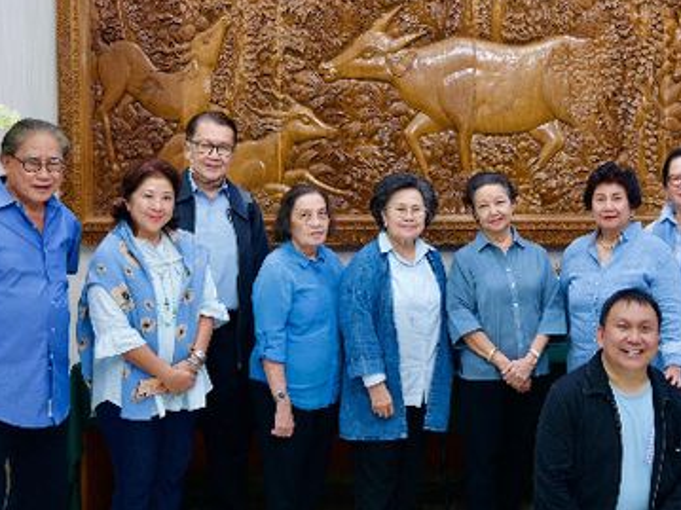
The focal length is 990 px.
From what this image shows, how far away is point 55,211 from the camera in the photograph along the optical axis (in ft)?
9.67

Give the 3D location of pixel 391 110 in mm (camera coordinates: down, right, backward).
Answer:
(-624, 223, -4265)

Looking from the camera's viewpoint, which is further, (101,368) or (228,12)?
(228,12)

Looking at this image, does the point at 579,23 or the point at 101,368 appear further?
the point at 579,23

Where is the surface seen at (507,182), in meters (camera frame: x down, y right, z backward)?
(-0.24, 0.55, -3.23)

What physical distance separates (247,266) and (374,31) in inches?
50.9

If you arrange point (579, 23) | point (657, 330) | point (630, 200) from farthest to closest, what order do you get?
point (579, 23) > point (630, 200) > point (657, 330)

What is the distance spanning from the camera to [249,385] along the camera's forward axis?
353 centimetres

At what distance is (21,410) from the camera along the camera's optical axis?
283cm

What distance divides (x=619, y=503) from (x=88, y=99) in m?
2.76

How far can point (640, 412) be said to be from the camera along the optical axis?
278 cm

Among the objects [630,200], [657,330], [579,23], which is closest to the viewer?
[657,330]

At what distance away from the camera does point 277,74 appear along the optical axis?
4.28 metres

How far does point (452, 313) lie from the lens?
325cm

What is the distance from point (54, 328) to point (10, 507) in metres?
0.56

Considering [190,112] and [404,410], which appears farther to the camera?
[190,112]

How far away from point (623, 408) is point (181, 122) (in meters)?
2.36

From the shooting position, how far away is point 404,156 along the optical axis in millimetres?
4283

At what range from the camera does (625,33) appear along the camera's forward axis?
13.6ft

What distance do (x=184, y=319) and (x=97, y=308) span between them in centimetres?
26

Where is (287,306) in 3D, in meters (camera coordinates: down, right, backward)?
(0.16, -0.17, -3.24)

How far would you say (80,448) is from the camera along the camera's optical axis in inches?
147

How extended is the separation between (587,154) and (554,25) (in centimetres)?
58
